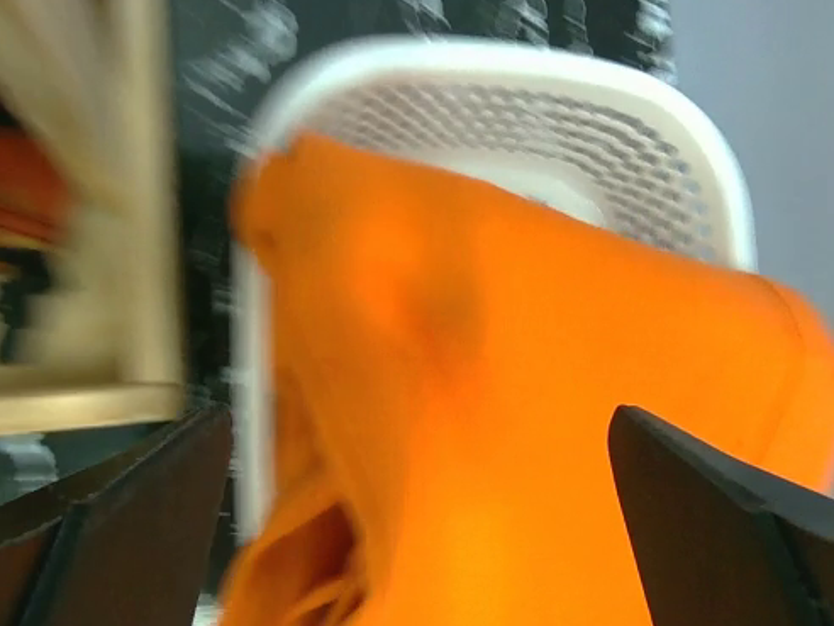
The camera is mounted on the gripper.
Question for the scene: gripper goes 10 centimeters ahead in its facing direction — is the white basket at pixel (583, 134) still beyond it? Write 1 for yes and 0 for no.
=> 1
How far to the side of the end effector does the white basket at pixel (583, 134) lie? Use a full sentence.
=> Seen from the wrist camera, the white basket at pixel (583, 134) is offset from the fingertips by 8.5 centimeters right.
